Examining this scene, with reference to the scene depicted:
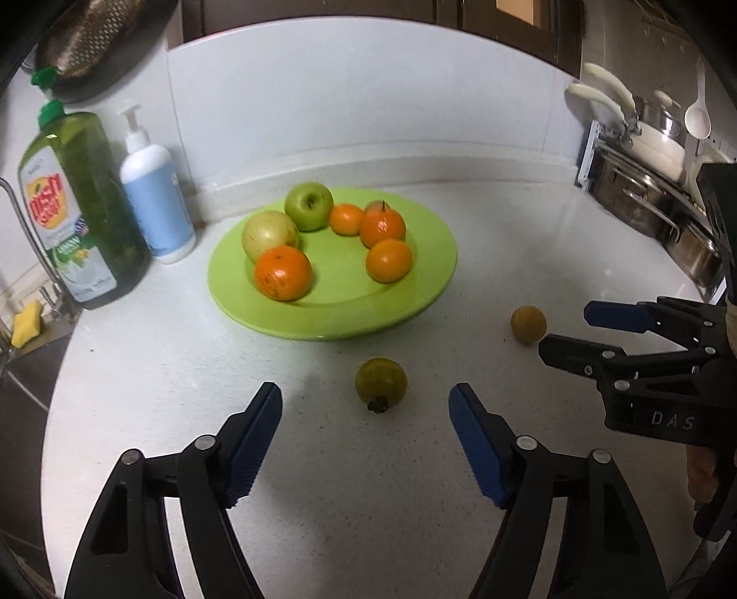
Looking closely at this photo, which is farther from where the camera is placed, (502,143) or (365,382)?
(502,143)

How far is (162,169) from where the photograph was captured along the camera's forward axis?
19.7 cm

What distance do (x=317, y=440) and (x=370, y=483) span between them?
0.038m

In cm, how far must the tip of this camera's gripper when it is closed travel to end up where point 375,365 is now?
2.1

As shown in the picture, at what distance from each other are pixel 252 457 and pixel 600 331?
270 mm

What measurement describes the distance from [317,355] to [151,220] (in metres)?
0.227

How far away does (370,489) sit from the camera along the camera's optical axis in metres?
0.124

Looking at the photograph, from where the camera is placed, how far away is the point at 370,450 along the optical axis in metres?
0.139

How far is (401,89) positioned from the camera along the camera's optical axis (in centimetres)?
28.1

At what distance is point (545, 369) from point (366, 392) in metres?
0.128

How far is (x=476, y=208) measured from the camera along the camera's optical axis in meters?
0.329

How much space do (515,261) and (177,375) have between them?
312 mm

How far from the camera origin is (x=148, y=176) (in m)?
0.187

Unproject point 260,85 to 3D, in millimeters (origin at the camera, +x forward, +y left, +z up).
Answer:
(231, 121, 264)

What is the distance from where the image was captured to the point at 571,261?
0.835 ft

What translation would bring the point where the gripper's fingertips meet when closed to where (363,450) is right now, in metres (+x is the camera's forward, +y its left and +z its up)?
(0.009, 0.001, -0.039)

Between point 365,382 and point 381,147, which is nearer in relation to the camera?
point 365,382

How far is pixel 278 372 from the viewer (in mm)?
174

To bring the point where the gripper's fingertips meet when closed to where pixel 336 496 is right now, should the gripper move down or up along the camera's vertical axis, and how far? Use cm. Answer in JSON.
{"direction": "down", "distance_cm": 5.8}

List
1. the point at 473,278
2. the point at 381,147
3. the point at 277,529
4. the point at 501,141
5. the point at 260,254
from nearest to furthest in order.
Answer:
the point at 277,529 → the point at 260,254 → the point at 473,278 → the point at 381,147 → the point at 501,141

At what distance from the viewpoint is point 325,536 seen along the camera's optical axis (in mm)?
106

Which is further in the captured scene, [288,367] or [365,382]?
[288,367]

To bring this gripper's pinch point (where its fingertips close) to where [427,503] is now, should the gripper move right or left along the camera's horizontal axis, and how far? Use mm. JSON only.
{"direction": "right", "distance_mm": 32}

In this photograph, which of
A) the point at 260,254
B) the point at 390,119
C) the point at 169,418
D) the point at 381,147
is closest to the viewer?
the point at 169,418

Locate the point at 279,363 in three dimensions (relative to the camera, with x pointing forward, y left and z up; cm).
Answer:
(17.8, 5.6, -3.3)

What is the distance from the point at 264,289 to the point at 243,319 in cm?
2.7

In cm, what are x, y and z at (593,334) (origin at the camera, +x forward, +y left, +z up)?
(18.6, -19.7, -1.8)
